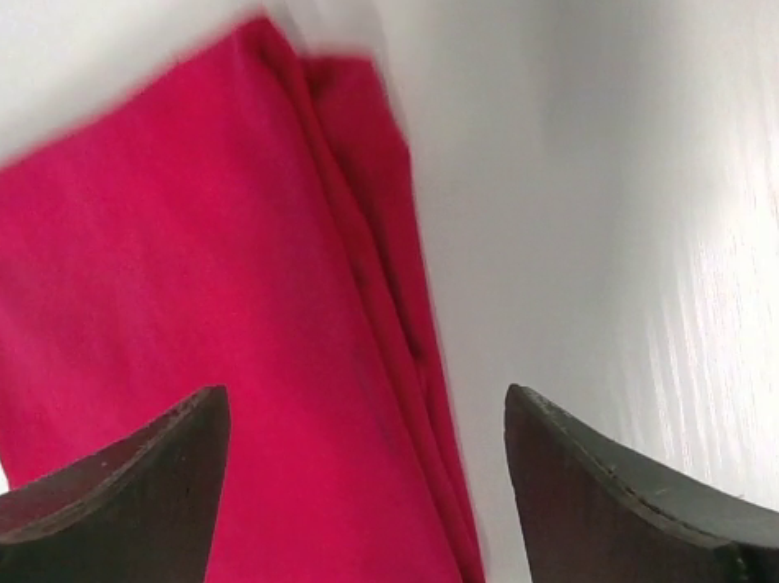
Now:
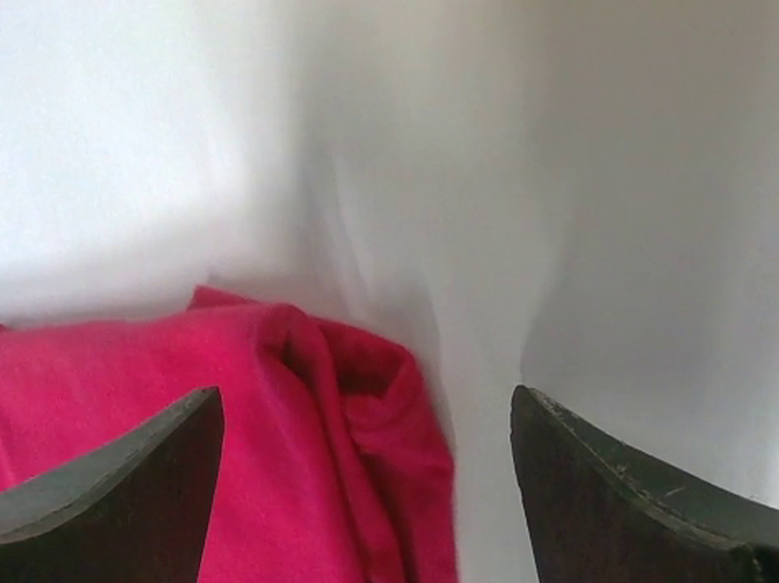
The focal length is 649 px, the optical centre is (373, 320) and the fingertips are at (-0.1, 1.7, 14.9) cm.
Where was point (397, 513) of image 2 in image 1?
[367, 202]
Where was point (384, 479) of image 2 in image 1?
[355, 175]
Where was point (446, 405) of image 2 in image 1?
[397, 95]
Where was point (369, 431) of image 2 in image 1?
[336, 122]
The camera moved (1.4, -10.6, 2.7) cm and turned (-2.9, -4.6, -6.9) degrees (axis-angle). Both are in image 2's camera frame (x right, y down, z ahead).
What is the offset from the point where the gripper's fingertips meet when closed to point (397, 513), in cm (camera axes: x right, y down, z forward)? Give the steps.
In image 1: (367, 202)
Lens distortion: small
Corrected for the turn = (367, 202) rotated by (2.9, 4.6, 6.9) degrees = (436, 171)
Shift in y = 171 - 513 = -342 px
Pixels from centre = 171 - 320 = -149 px
Depth = (focal length * move down - pixels from centre * move ahead) / shift = (649 * (-10.6) - (-149) * 2.7) / (-342) = (-6879.4 - (-402.3)) / (-342) = -6477.1 / (-342) = 18.9 cm
Right of the camera = (x - centre x) * depth / focal length = (397 - 373) * 18.9 / 649 = 0.7 cm
Down from the camera = (y - centre y) * depth / focal length = (513 - 320) * 18.9 / 649 = 5.6 cm
From the fingertips = (right, down, depth) - fingertips = (0.7, 5.6, 18.9) - (-0.1, 1.7, 14.9) = (0.8, 3.9, 4.0) cm
Is that point where the fingertips would close? no
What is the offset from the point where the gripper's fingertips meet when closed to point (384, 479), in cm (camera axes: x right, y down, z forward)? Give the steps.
In image 1: (355, 175)
Lens distortion: small
Corrected for the turn = (355, 175) rotated by (2.9, 4.6, 6.9) degrees = (427, 142)
Shift in y = 142 - 479 = -337 px
Pixels from centre = 142 - 320 = -178 px
Depth = (focal length * move down - pixels from centre * move ahead) / shift = (649 * (-10.6) - (-178) * 2.7) / (-337) = (-6879.4 - (-480.6)) / (-337) = -6398.8 / (-337) = 19.0 cm
Right of the camera = (x - centre x) * depth / focal length = (384 - 373) * 19.0 / 649 = 0.3 cm
Down from the camera = (y - centre y) * depth / focal length = (479 - 320) * 19.0 / 649 = 4.7 cm
From the fingertips = (right, down, depth) - fingertips = (0.3, 4.7, 19.0) - (-0.1, 1.7, 14.9) = (0.4, 3.0, 4.1) cm
Is that point where the fingertips would close? no
